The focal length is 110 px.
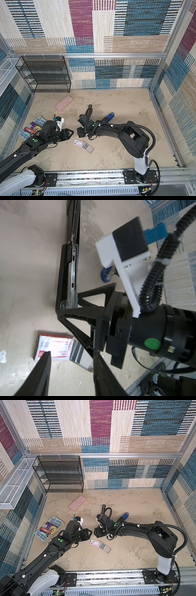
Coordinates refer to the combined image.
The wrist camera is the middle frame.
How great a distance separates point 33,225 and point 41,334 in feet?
0.645

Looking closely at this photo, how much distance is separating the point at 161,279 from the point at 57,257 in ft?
0.611

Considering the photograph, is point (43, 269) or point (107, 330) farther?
point (43, 269)

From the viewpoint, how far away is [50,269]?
20.7 cm

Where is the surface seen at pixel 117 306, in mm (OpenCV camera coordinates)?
(21, 9, 138)

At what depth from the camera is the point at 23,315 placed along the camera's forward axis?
16.3cm

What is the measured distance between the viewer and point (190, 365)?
142 millimetres

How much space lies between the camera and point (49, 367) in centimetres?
8.7

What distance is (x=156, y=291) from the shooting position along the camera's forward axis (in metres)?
0.139

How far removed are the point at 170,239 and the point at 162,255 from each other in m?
0.013

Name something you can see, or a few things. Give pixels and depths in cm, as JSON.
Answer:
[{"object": "stapler", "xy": [69, 271], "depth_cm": 20.7}]

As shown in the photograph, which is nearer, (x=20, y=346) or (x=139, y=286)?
(x=139, y=286)

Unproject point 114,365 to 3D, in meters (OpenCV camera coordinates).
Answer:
(0.018, 0.075, 0.141)

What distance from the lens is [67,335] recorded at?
0.223 metres

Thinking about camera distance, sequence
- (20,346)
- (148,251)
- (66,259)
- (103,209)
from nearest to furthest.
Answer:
(148,251)
(20,346)
(66,259)
(103,209)

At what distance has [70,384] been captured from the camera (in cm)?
21.7

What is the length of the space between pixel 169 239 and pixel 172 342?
0.309ft

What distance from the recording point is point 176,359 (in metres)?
0.144
